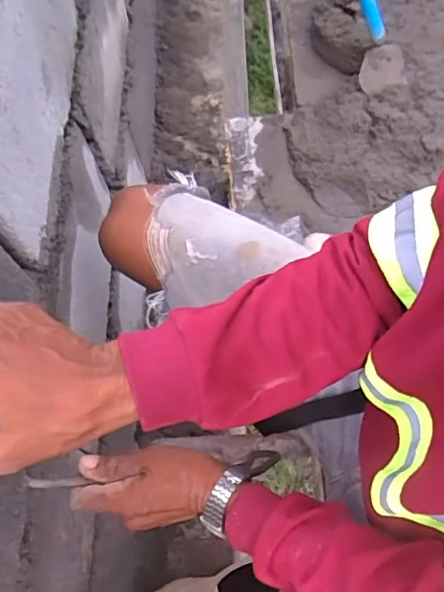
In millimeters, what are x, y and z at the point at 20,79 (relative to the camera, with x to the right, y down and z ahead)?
(-194, -208, 571)

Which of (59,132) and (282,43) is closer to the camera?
(59,132)

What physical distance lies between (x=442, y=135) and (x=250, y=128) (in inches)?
15.68

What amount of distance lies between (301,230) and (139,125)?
424 millimetres

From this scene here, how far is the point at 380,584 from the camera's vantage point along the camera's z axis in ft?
1.135

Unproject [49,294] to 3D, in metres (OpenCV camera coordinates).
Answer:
(-0.183, 0.001, 0.596)

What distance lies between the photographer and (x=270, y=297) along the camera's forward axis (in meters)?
0.372

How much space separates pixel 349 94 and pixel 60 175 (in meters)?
0.731

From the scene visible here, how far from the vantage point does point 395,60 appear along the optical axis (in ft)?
3.836

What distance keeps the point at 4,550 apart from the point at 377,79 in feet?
3.680

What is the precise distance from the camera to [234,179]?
113.2 cm

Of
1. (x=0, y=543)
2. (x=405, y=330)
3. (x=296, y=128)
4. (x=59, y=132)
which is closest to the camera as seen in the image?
(x=405, y=330)

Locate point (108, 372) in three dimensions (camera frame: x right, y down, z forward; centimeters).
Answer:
(-7.1, 5.0, 34.2)

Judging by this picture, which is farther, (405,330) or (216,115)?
(216,115)

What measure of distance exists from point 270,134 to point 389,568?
996mm

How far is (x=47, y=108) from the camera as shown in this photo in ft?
2.090

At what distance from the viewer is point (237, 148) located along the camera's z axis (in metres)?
1.174

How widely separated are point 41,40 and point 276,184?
57.0 cm

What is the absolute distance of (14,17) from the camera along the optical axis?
56.9cm

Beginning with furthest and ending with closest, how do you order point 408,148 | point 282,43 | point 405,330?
point 282,43, point 408,148, point 405,330

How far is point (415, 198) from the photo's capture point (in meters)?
0.393

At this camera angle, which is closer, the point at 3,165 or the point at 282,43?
the point at 3,165

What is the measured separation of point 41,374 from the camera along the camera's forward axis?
32.2 centimetres
